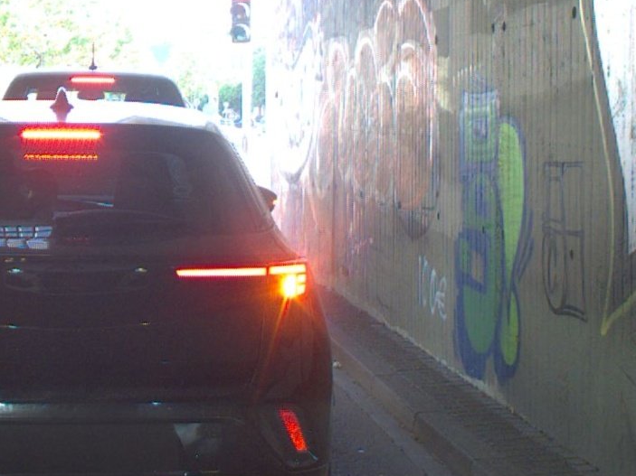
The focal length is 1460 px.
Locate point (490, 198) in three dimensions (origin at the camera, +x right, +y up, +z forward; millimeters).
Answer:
(901, 205, 7876)

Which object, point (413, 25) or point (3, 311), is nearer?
point (3, 311)

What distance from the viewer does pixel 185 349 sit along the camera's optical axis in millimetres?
4268

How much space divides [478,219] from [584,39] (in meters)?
1.81

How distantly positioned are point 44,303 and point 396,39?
6.14 metres

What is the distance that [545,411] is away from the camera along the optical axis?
284 inches

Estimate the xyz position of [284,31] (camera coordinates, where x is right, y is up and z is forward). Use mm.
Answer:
(-336, 2022, 14989)

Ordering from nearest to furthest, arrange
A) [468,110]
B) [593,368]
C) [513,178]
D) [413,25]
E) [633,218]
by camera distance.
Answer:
1. [633,218]
2. [593,368]
3. [513,178]
4. [468,110]
5. [413,25]

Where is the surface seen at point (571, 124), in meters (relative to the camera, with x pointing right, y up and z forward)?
(1.11, 0.48, 6.65)

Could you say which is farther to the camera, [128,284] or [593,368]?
[593,368]

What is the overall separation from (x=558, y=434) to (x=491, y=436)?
289mm

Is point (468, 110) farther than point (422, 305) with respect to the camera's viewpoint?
No

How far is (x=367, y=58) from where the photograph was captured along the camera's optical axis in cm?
1094

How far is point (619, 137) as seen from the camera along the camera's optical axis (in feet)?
19.9

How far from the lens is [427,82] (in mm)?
9199

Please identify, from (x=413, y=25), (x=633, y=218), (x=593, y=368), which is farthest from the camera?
(x=413, y=25)

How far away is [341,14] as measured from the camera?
38.9 feet

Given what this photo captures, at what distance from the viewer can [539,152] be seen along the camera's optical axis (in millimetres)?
7093

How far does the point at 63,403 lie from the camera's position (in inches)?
164

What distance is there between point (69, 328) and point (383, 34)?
21.2 ft

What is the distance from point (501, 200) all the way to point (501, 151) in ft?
0.80

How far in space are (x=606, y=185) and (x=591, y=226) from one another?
232 millimetres

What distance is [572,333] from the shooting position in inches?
263
